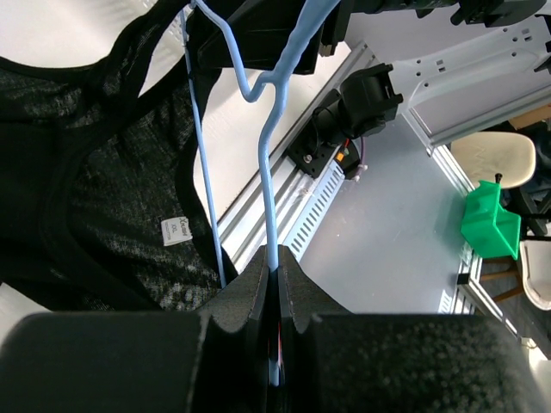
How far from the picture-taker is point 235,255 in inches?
17.13

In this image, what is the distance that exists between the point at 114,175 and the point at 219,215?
5.19 inches

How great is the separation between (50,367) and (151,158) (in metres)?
0.389

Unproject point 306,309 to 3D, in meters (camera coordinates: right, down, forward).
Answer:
(0.007, 0.023, 0.078)

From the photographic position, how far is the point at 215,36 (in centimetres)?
22.2

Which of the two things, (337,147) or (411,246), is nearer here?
(337,147)

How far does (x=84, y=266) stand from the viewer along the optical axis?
0.327 meters

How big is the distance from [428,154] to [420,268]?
0.295 m

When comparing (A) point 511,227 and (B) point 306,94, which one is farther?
(A) point 511,227

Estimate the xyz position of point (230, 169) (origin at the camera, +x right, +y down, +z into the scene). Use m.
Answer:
(-0.064, -0.059, 0.463)

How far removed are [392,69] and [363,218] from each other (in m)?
0.254

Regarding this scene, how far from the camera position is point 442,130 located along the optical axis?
81.3 centimetres

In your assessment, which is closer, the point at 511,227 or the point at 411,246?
the point at 411,246

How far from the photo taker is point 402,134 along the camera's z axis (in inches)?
29.93

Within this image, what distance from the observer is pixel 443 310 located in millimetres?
694

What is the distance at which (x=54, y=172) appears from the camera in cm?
33.3

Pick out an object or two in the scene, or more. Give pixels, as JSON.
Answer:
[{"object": "light-blue wire hanger", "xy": [267, 181]}]

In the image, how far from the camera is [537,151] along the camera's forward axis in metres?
1.731
